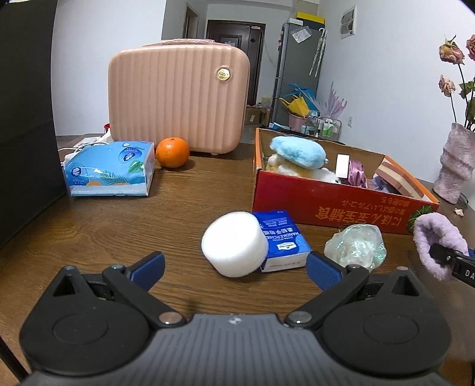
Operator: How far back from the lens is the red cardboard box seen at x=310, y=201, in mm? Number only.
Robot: 275
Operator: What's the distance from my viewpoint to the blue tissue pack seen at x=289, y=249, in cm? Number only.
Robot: 21.5
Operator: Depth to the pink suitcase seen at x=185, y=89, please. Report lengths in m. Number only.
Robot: 0.388
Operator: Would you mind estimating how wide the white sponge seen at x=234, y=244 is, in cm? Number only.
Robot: 5.6
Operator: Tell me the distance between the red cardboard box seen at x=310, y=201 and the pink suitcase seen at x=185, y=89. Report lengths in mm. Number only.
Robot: 312
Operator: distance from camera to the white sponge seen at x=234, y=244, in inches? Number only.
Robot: 7.6
